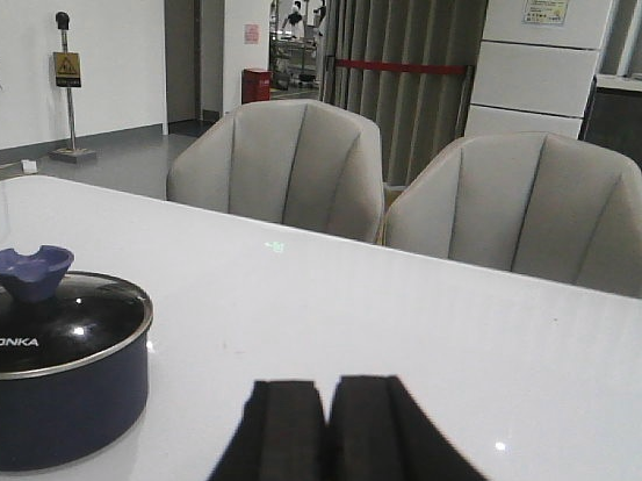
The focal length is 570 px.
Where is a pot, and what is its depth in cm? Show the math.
Location: (47, 343)
Opposite edges: (48, 246), (48, 466)
Span in pixels = 466 - 246 = 220 px
Physical span ~ 16.6 cm
Distance from the camera = focal length * physical span / span in pixels = 570 * 16.6 / 220 = 43.0 cm
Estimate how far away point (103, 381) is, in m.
0.415
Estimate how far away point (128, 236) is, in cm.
87.8
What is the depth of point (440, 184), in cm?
114.4
